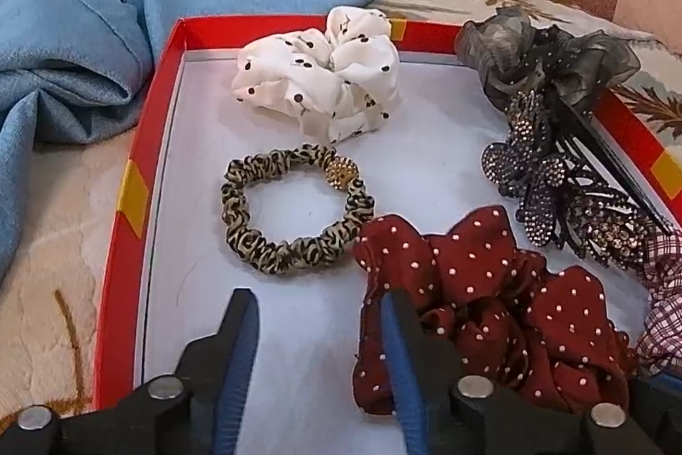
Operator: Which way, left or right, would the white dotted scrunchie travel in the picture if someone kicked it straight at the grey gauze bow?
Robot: Right.
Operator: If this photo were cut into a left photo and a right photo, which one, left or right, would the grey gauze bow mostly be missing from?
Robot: Left.
